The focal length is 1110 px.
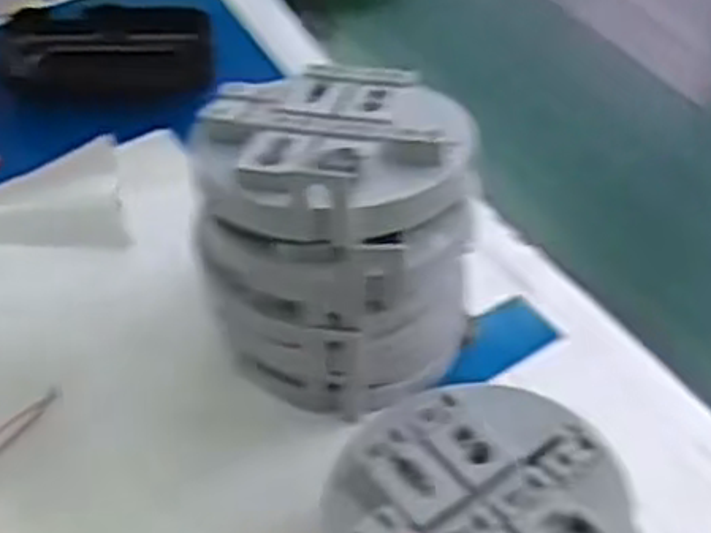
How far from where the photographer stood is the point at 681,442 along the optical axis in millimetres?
457

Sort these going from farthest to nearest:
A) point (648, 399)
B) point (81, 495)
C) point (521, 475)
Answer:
point (648, 399) > point (81, 495) > point (521, 475)

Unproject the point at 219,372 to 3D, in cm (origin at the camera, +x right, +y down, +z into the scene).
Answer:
(-5.7, 4.5, 46.6)

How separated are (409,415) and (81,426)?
140 millimetres

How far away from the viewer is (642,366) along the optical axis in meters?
0.48

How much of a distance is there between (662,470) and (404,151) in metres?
0.17

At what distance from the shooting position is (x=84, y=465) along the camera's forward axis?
0.43m

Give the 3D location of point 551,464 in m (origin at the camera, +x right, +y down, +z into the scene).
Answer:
(0.067, 0.067, 0.375)

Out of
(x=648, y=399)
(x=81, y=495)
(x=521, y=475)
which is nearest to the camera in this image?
(x=521, y=475)

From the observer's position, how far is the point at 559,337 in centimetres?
49.1

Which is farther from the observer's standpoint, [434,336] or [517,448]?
[434,336]

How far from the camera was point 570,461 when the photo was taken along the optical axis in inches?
14.78

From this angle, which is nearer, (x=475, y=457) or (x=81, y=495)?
(x=475, y=457)

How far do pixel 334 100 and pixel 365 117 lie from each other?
0.082ft

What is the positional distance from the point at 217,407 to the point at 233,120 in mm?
120

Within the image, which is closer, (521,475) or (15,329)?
(521,475)

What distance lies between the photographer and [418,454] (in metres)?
0.38

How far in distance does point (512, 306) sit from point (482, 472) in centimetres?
13.7

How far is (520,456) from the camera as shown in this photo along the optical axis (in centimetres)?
38.6

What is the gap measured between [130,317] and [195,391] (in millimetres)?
50

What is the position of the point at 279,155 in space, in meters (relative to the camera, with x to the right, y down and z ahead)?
(-0.027, -0.039, 0.394)

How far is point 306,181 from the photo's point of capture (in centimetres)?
37.0

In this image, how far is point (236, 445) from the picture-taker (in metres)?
0.44
